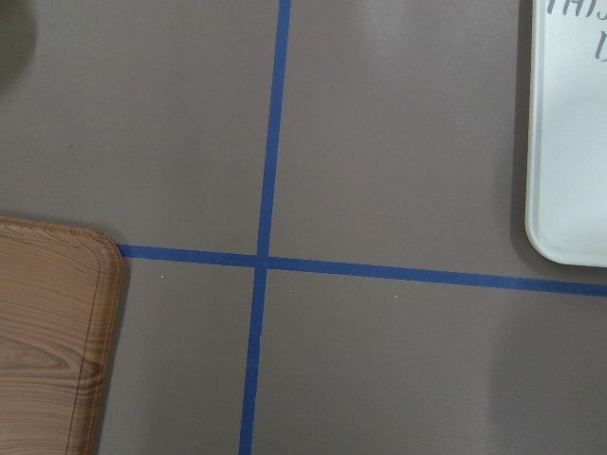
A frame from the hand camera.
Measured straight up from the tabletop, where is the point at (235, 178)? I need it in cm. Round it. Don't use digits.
Zero centimetres.
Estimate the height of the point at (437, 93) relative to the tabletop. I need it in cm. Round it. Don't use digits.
Zero centimetres.
